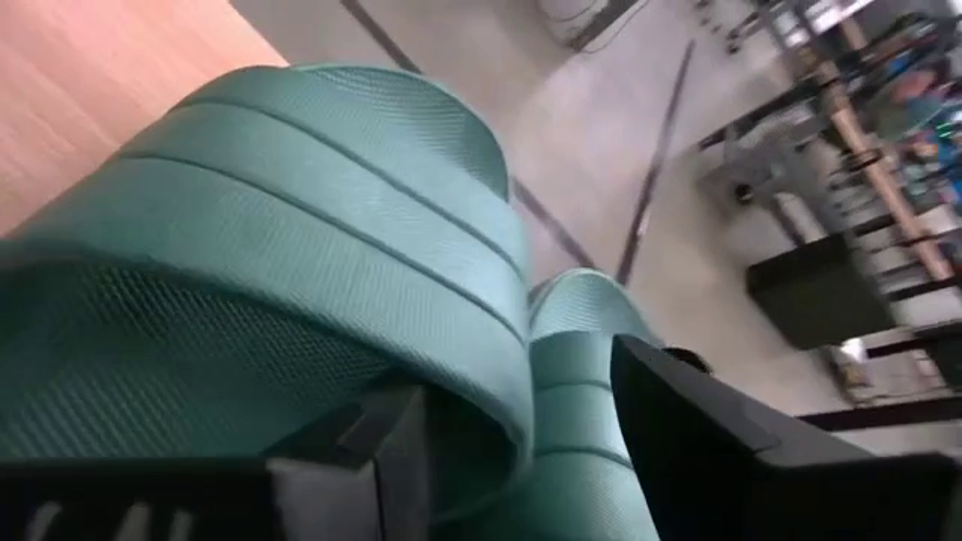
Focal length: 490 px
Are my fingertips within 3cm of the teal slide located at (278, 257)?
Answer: nope
